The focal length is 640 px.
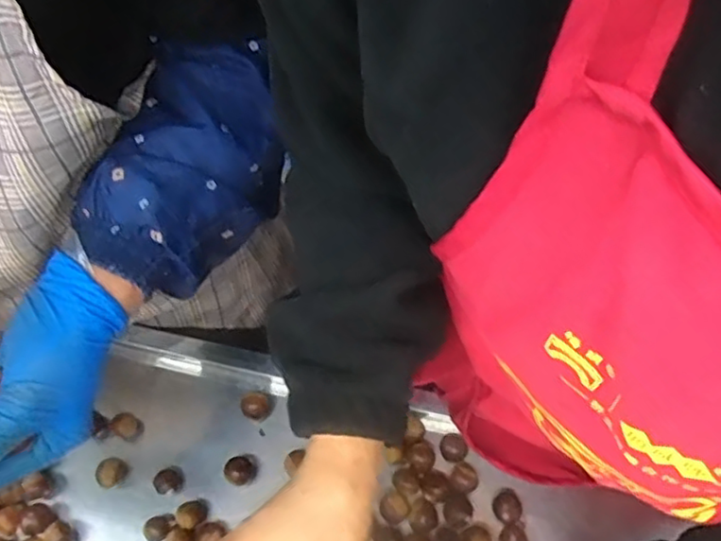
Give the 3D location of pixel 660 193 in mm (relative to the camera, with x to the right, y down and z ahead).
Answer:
(88, -23, 190)

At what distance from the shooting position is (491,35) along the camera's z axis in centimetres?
19.4

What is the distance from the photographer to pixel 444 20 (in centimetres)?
19.7

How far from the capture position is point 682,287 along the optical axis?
7.64 inches

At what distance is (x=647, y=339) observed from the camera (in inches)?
8.50

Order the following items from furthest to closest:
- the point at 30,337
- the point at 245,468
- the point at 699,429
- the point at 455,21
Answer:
the point at 245,468, the point at 30,337, the point at 699,429, the point at 455,21

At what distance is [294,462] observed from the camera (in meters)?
0.518

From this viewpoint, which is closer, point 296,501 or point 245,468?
point 296,501

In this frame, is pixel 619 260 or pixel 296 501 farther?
pixel 296 501

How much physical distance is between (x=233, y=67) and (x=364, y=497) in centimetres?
27.7

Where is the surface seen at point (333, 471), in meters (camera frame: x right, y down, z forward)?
(-0.015, 0.107, 0.342)

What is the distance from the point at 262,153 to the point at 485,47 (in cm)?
26.6

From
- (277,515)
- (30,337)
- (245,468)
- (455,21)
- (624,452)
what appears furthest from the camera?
(245,468)

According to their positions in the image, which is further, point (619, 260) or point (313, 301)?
point (313, 301)

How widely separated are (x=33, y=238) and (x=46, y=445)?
5.19 inches

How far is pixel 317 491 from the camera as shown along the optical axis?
1.106ft

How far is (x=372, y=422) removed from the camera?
351 millimetres

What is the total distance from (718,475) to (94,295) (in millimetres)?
326

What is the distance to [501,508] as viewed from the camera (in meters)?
0.491

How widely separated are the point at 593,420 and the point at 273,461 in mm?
333

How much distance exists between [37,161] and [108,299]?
88 millimetres

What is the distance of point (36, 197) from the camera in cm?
38.5

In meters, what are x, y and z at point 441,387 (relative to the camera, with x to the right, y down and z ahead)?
(0.063, 0.090, 0.498)
